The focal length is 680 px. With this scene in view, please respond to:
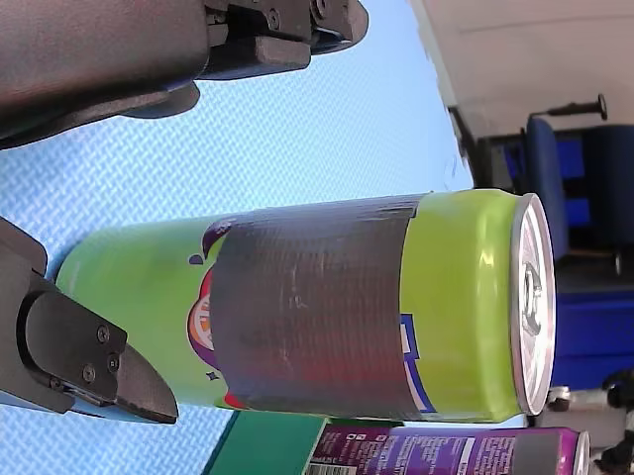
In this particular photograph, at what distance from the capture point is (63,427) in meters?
0.200

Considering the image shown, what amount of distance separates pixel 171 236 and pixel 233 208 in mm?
108

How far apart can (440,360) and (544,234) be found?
1.90 inches

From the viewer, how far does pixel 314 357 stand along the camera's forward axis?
0.147 metres

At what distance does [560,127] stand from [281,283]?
7.882 ft

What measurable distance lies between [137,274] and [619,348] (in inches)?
124.17

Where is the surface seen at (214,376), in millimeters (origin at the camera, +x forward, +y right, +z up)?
(165, -14, -26)

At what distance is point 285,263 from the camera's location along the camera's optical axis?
153mm

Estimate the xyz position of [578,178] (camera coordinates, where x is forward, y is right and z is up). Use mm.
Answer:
(2132, 1095, 331)

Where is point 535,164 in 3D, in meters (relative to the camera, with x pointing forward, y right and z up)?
(1.838, 0.790, 0.319)

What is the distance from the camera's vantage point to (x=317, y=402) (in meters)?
0.155

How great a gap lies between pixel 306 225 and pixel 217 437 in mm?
139

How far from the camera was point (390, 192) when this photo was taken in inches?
17.22

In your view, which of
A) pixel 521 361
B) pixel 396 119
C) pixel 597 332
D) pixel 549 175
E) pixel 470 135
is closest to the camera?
pixel 521 361

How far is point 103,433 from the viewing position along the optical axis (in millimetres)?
215

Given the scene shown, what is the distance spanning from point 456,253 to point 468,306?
0.037ft

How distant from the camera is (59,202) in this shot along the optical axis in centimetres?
20.6

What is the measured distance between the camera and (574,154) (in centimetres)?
218.6

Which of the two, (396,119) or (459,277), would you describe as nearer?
(459,277)

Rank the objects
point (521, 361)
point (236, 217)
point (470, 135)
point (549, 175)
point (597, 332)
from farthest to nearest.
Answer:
point (597, 332)
point (470, 135)
point (549, 175)
point (236, 217)
point (521, 361)

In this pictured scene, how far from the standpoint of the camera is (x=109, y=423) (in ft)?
0.715

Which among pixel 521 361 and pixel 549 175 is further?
pixel 549 175

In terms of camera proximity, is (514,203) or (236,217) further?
(236,217)
